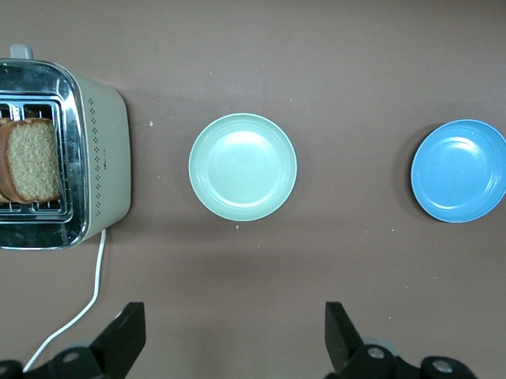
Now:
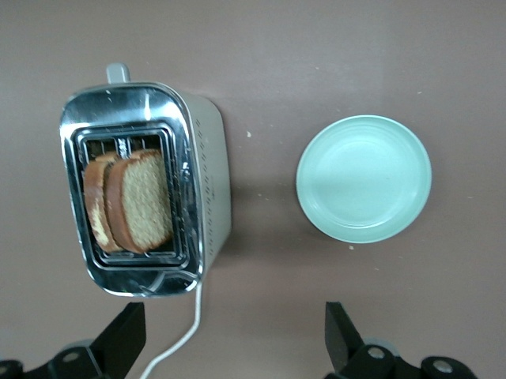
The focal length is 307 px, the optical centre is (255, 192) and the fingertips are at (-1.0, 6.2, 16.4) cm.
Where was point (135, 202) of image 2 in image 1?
[22, 158]
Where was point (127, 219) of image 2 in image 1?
[11, 171]
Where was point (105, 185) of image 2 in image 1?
out of view
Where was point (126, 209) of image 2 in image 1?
[10, 161]
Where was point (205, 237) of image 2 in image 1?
[90, 197]
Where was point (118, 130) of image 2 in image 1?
[12, 98]
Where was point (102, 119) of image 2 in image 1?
out of view
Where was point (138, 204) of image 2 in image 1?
[25, 160]
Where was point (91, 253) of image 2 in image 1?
out of view
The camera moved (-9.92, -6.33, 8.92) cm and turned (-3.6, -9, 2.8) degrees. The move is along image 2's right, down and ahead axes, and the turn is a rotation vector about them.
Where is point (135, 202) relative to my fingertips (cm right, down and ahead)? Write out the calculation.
In image 1: (22, 158)
Lens distortion: small
Corrected for the turn = (22, 158) rotated by (3.6, 9, -2.8) degrees = (87, 152)
Shift in y = 152 - 202 = -50 px
Pixels from centre = 152 - 192 = -40 px
Depth = (focal length * move down - pixels from centre * move ahead) / shift = (307 * (-6.33) - (-40) * 8.92) / (-50) = (-1943.31 - (-356.8)) / (-50) = -1586.51 / (-50) = 31.7 cm
Right of the camera = (x - centre x) * depth / focal length = (135 - 255) * 31.7 / 307 = -12.4 cm
Down from the camera = (y - centre y) * depth / focal length = (202 - 192) * 31.7 / 307 = 1.0 cm
From the fingertips = (right, down, depth) - fingertips = (-12.4, 1.0, 31.7) - (-1.0, 6.2, 16.4) = (-11.4, -5.2, 15.3) cm
Would closing now pinch that exact spot? no
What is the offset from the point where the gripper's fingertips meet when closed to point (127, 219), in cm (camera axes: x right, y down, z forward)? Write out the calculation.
In image 1: (11, 171)
Lens distortion: small
Corrected for the turn = (11, 171) rotated by (3.6, 9, -2.8) degrees = (79, 164)
Shift in y = 164 - 219 = -55 px
Pixels from centre = 164 - 192 = -28 px
Depth = (focal length * move down - pixels from centre * move ahead) / shift = (307 * (-6.33) - (-28) * 8.92) / (-55) = (-1943.31 - (-249.76)) / (-55) = -1693.55 / (-55) = 30.8 cm
Right of the camera = (x - centre x) * depth / focal length = (127 - 255) * 30.8 / 307 = -12.8 cm
Down from the camera = (y - centre y) * depth / focal length = (219 - 192) * 30.8 / 307 = 2.7 cm
From the fingertips = (right, down, depth) - fingertips = (-12.8, 2.7, 30.8) - (-1.0, 6.2, 16.4) = (-11.8, -3.5, 14.4) cm
Would closing now pinch that exact spot? no
